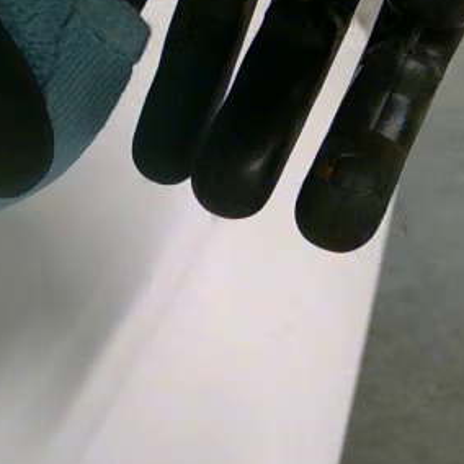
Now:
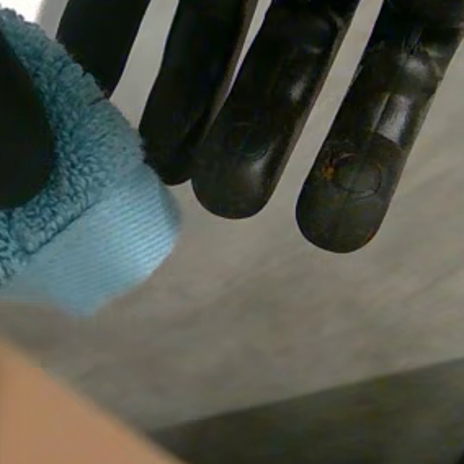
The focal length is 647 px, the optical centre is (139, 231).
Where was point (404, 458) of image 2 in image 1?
out of view
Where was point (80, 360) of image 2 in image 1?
out of view
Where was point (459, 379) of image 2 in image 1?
out of view
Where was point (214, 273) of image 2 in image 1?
[462, 445]
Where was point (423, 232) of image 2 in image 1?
out of view
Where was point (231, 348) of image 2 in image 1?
out of view
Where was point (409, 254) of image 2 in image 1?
out of view
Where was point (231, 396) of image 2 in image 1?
out of view
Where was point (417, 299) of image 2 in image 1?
out of view
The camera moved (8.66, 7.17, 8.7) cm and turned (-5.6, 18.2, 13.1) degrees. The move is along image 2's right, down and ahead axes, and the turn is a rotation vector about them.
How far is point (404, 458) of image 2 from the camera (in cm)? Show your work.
Same point in image 1: out of view, so can't triangulate
Depth ≈ 122.2 cm
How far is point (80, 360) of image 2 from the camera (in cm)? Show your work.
Same point in image 1: out of view, so can't triangulate
Depth ≈ 111.2 cm
